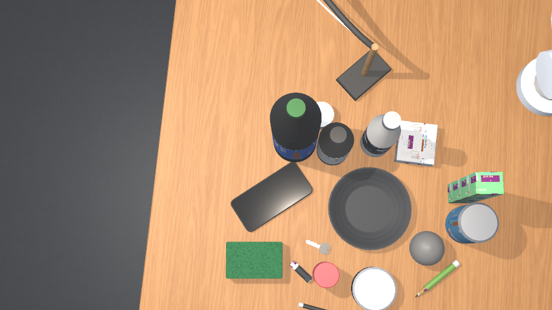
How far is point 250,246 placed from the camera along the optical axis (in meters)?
1.281

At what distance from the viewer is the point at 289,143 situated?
1.123 m

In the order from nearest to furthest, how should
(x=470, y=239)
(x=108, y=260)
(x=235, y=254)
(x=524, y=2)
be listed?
(x=470, y=239) < (x=235, y=254) < (x=524, y=2) < (x=108, y=260)

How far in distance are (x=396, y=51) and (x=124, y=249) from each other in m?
1.138

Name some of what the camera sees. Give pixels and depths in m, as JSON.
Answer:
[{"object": "box", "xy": [476, 188], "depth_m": 1.119}, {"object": "marker", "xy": [439, 277], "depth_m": 1.286}, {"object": "can", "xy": [374, 288], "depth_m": 1.263}]

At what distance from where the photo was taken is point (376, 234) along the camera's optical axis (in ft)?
4.284

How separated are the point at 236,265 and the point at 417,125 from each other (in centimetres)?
45.2

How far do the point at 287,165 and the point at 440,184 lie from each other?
30.9 centimetres

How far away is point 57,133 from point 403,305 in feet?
4.368

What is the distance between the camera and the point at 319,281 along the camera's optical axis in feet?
4.055

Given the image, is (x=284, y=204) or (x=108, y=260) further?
(x=108, y=260)

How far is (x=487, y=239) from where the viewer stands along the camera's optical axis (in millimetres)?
1199

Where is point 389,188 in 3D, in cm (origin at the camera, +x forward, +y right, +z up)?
(131.6, 22.7, -6.7)

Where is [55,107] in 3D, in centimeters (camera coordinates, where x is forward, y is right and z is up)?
(215.1, -72.1, 15.5)

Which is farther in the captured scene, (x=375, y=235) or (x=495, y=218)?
(x=375, y=235)

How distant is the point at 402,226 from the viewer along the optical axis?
1.295m

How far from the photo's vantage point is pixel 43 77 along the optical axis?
216.7cm

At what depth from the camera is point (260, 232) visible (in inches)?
51.93
